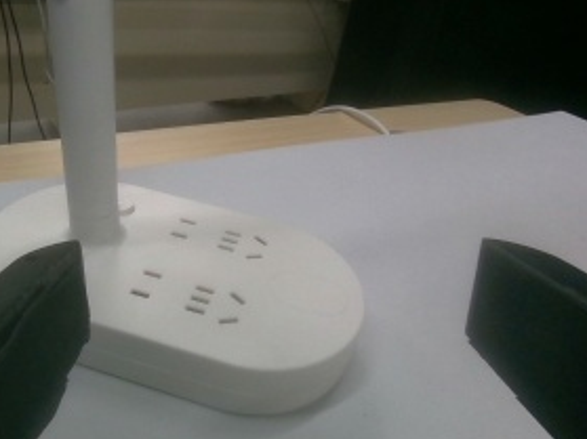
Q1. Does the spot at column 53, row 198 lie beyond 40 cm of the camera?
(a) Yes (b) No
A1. (b)

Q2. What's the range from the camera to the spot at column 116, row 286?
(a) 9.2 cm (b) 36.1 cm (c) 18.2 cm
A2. (c)

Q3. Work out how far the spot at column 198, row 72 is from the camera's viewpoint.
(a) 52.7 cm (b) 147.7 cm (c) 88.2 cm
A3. (b)

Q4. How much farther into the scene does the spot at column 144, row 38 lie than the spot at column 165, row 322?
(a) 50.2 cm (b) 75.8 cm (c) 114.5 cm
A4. (c)

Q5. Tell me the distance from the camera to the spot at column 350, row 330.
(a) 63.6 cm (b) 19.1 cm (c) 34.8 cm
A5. (b)

